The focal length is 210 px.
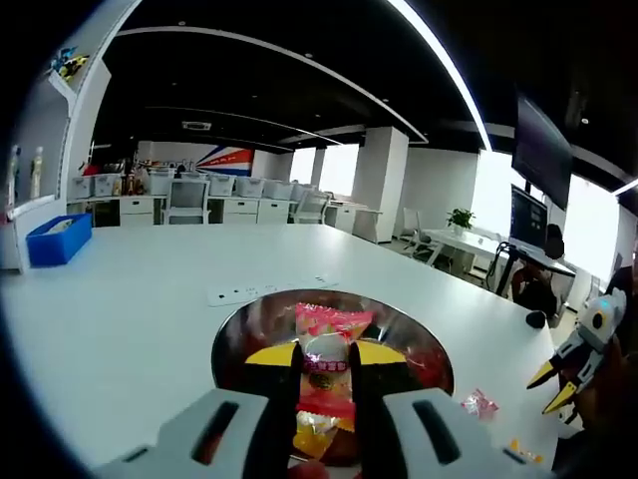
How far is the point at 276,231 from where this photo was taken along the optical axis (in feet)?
2.895

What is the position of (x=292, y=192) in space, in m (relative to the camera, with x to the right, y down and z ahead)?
(-0.414, -0.632, 2.536)

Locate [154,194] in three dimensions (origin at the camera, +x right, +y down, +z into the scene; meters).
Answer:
(-1.643, -0.469, 1.472)

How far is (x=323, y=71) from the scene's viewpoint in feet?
7.418

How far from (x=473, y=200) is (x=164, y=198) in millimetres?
5077

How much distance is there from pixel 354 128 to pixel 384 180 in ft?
5.446

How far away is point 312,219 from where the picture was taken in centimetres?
276.7

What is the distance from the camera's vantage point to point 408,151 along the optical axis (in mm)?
4661

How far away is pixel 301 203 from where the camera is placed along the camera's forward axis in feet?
8.471

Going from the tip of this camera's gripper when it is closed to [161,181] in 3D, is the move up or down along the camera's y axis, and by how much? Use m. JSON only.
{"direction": "up", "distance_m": 0.633}

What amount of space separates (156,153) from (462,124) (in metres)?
8.596

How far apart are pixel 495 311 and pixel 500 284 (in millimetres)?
499

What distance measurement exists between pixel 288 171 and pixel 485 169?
5.685 m

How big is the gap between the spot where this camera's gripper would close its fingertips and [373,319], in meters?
0.122

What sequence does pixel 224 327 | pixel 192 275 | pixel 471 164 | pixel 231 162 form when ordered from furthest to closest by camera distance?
pixel 231 162 → pixel 471 164 → pixel 192 275 → pixel 224 327

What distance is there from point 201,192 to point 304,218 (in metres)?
1.326

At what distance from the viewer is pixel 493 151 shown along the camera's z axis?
119.04 inches

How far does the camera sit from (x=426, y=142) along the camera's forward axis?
4.198 metres

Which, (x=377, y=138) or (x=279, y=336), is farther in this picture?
(x=377, y=138)

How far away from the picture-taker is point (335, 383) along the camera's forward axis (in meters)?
0.096

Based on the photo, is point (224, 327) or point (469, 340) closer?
point (224, 327)

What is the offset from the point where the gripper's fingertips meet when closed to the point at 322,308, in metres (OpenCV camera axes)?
(0.000, -0.010, 0.003)

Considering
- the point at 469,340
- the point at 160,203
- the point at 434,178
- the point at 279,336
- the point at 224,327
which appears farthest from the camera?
the point at 434,178

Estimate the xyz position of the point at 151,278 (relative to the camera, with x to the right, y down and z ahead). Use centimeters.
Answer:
(-35.7, 7.3, 31.4)

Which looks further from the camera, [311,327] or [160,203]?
[160,203]

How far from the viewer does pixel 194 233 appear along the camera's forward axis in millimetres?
662

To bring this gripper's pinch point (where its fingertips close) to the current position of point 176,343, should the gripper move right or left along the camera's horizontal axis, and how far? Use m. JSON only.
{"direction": "left", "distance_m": 0.192}
